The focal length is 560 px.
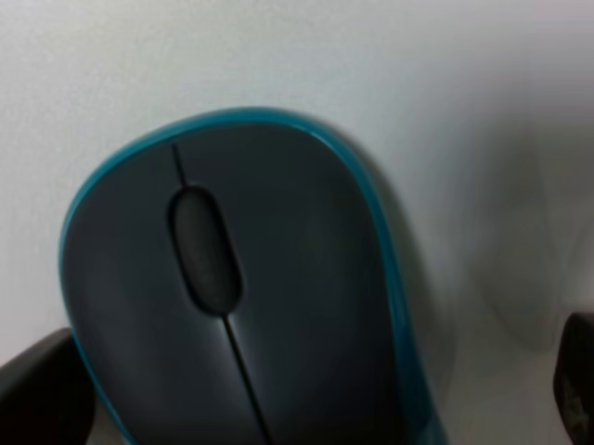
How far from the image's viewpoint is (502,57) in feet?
0.340

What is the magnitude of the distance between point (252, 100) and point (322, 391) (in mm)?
53

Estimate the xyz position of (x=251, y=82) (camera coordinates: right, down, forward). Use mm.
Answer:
(-9, -26, 102)

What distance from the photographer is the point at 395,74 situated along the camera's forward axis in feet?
0.340

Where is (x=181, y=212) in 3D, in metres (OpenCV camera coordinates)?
(-0.019, -0.002, 0.090)

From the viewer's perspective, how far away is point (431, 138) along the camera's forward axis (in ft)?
0.354

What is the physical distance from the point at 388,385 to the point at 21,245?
0.241 feet

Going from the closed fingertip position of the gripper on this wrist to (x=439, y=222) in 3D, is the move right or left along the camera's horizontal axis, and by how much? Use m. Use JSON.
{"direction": "right", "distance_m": 0.024}

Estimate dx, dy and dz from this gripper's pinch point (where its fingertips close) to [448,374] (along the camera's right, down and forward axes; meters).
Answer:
(0.029, 0.003, 0.001)

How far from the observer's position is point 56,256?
0.361 ft

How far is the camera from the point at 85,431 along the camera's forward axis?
0.106 m

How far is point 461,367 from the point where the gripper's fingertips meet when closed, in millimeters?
32

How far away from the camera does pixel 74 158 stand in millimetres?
104

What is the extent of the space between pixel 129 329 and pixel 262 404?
2.4 centimetres

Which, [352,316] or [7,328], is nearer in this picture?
[352,316]

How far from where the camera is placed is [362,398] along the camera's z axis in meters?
0.092

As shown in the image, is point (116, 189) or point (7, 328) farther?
point (7, 328)

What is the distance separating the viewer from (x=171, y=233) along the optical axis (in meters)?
0.090

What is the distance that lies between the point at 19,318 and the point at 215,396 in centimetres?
4.9

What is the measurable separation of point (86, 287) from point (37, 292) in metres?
0.027

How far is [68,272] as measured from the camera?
0.093 m

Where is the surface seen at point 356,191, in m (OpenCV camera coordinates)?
(0.009, -0.006, 0.096)
